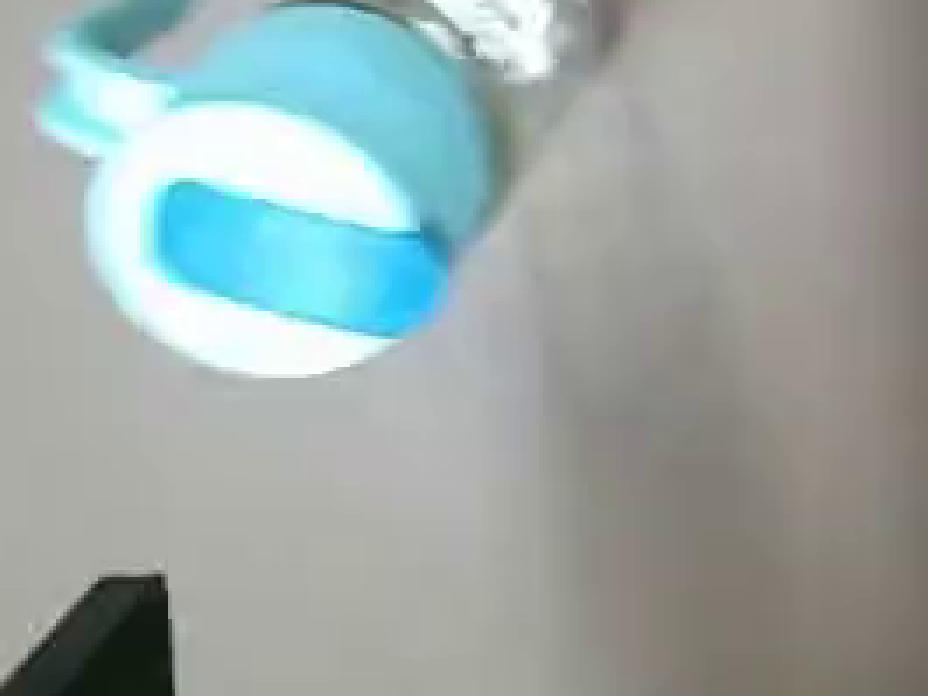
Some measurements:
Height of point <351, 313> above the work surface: 0.200 m
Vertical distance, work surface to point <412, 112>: 0.175 m
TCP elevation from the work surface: 0.287 m
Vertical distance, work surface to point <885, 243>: 0.000 m
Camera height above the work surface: 0.418 m
